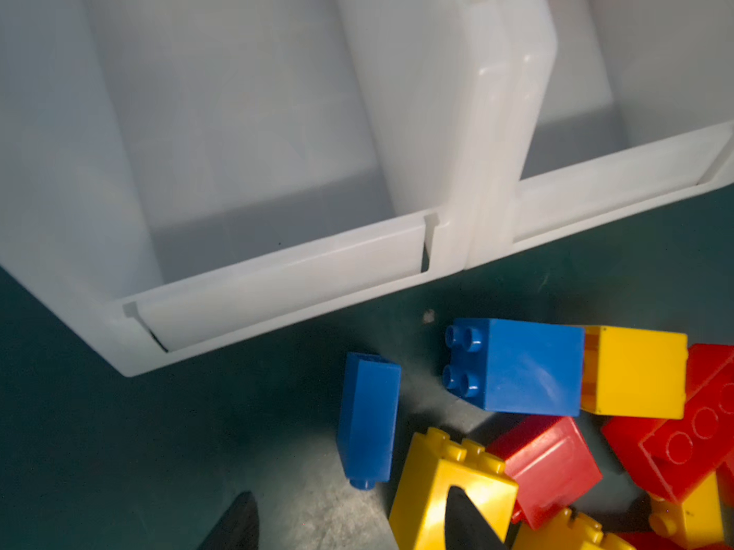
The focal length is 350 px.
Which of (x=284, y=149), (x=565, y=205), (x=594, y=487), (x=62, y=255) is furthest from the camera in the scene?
(x=594, y=487)

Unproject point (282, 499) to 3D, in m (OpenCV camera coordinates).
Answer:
(-0.036, 0.088, 0.142)

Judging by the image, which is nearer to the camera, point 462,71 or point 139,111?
point 462,71

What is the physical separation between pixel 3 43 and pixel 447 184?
0.114 metres

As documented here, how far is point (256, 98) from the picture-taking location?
0.148 metres

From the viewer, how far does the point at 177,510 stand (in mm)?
135

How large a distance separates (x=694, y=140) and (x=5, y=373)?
0.872ft

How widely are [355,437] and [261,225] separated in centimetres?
8.7

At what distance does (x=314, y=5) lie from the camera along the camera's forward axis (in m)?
0.155

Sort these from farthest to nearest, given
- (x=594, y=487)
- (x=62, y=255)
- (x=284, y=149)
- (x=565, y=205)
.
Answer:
1. (x=594, y=487)
2. (x=284, y=149)
3. (x=565, y=205)
4. (x=62, y=255)

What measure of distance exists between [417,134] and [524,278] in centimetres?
8.9

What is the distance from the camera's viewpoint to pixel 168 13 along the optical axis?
0.472ft

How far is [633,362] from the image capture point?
14.2cm

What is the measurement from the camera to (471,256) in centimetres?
12.6

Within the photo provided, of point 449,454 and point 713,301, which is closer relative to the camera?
point 449,454

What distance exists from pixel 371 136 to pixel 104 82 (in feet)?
0.355

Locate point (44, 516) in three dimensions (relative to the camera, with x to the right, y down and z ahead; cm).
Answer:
(-12.5, 8.7, 12.6)

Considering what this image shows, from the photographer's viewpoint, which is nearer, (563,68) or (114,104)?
(114,104)

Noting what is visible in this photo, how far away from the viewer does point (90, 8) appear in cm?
13.9

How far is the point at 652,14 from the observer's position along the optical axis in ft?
0.503

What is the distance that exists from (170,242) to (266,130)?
5.9 cm

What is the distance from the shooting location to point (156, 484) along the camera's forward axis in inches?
5.28

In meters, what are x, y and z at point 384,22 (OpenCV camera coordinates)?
(0.005, -0.076, 0.117)
